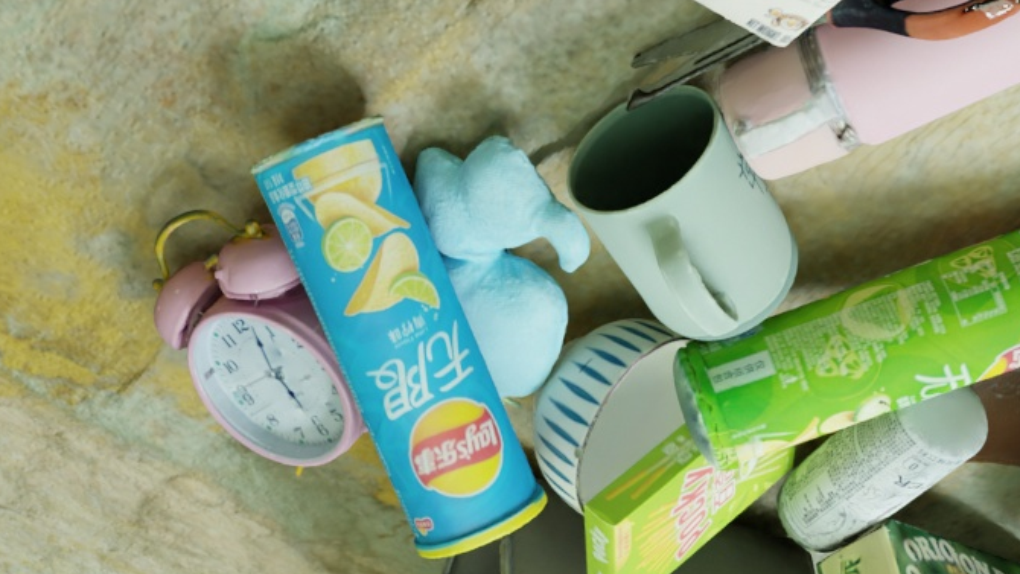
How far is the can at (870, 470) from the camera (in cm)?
81.2
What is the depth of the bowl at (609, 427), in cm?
78.2
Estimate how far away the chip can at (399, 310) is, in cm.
69.2
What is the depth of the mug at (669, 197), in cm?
67.7
